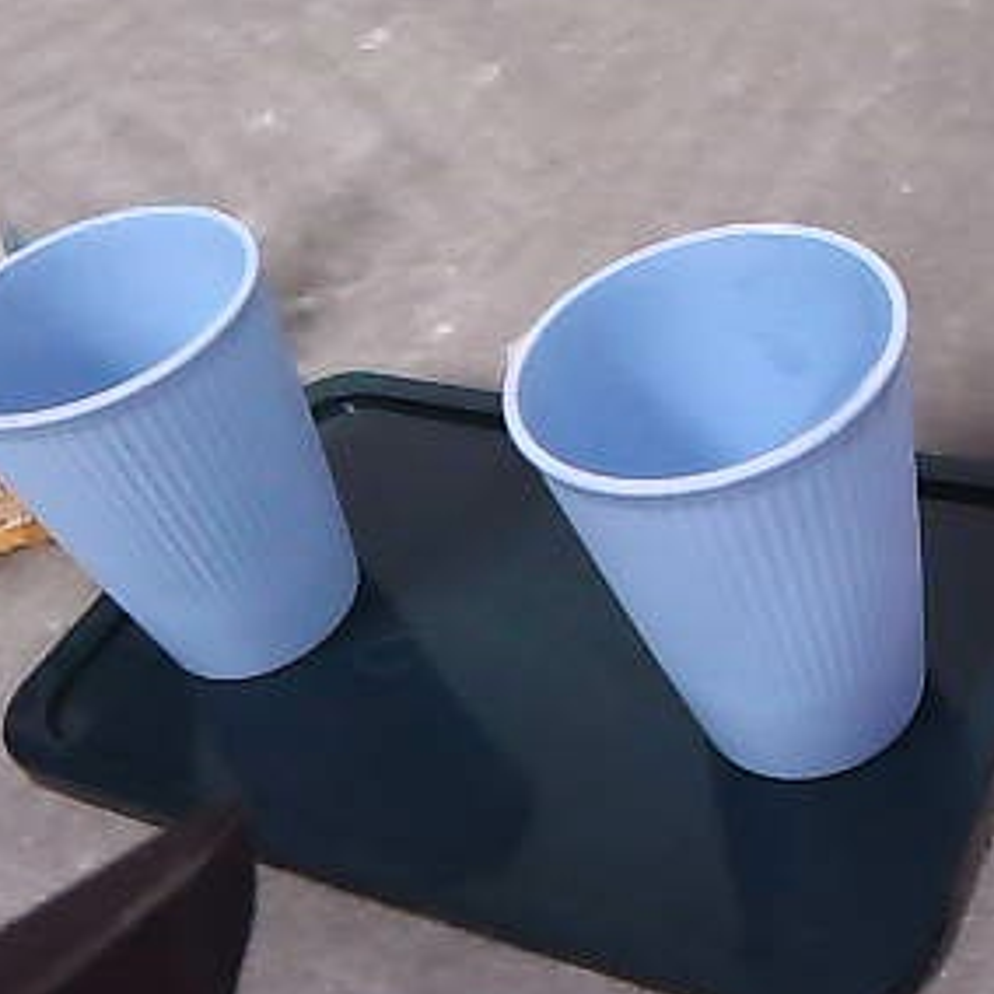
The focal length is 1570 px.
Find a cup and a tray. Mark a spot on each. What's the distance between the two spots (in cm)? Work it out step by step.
Cup: at (180, 481), depth ≈ 37.2 cm
Tray: at (484, 761), depth ≈ 38.8 cm
Offset in the image plane ≈ 9.8 cm
Depth offset = 38.8 - 37.2 = 1.6 cm
Distance = sqrt(offset in the image plane^2 + depth offset^2) = sqrt(9.8^2 + 1.6^2) = 9.9 cm
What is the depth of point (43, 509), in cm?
37.9
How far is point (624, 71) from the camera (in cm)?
63.4
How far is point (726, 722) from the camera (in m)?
0.35
